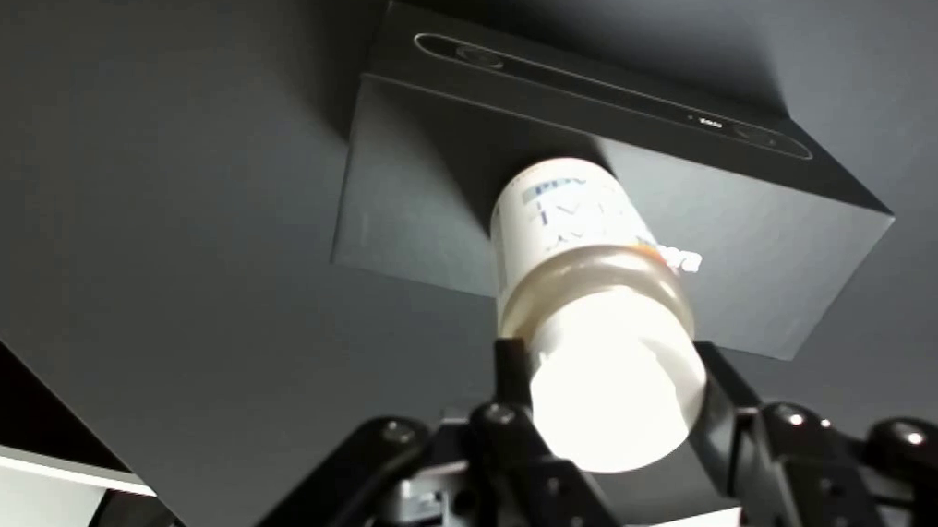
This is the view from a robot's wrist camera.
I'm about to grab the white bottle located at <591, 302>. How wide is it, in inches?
Best guess: 1.6 in.
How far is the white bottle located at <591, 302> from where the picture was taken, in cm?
About 15.7 cm from the camera.
